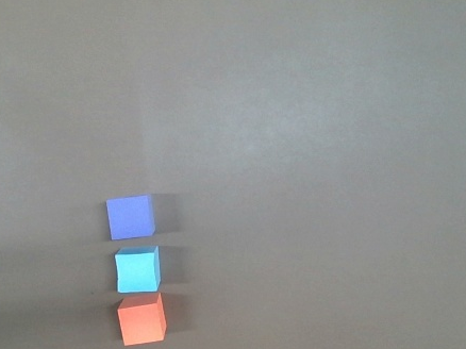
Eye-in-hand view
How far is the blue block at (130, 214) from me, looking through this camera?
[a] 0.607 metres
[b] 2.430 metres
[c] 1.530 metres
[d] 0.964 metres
a
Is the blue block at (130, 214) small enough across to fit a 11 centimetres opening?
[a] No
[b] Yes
b
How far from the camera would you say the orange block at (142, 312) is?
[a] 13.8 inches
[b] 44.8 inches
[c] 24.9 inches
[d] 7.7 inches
c
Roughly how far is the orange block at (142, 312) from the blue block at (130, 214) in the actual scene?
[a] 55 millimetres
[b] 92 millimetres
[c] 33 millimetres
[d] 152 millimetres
d
